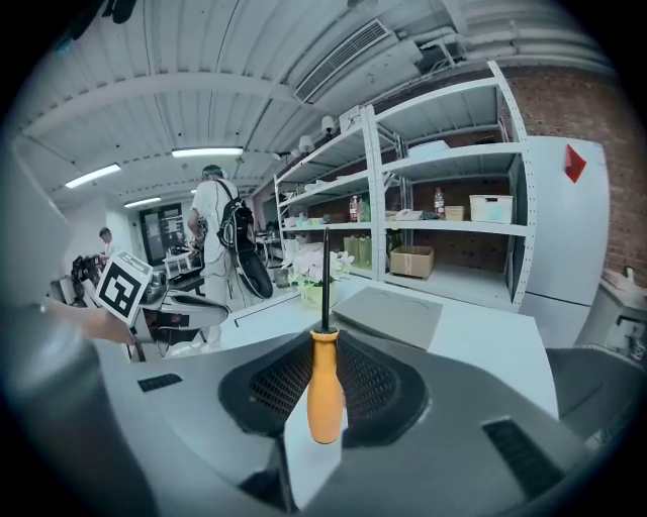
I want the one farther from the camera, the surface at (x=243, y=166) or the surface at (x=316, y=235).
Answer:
The surface at (x=243, y=166) sits farther back.
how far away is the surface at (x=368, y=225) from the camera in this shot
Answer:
Around 47.9 inches.
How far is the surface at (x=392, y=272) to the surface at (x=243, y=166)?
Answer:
~184.7 inches
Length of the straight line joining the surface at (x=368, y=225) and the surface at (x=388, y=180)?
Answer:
Around 16.9 inches, point to point.
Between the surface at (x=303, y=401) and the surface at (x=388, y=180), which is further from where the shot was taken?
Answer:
The surface at (x=388, y=180) is the farther one.
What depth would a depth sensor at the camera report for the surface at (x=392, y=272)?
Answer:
Roughly 42.9 inches.
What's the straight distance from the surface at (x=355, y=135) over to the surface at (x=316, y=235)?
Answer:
Around 72.1 inches, point to point.
